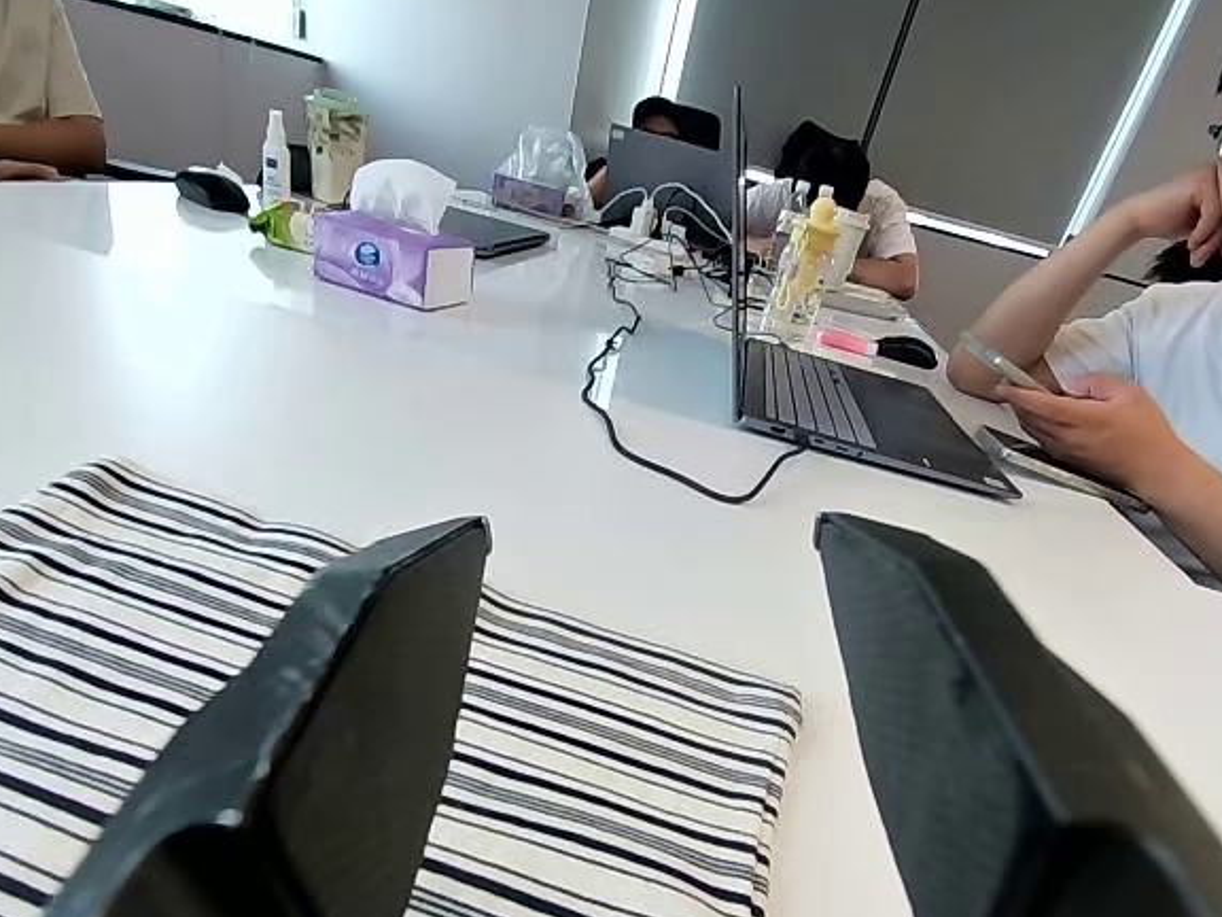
Q: Looking from the camera, should the label 'the laptop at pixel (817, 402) is on the right of the white tissue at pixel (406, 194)' be rejected?
a. no b. yes
A: a. no
Q: If the laptop were shoved sideways into the white tissue, which side of the laptop would take the hit, left or right, as the camera sees it?
a. left b. right
A: a. left
Q: If fog creeps into the image from the top edge, which of the white tissue or the laptop is swallowed first?
a. the laptop b. the white tissue
A: b. the white tissue
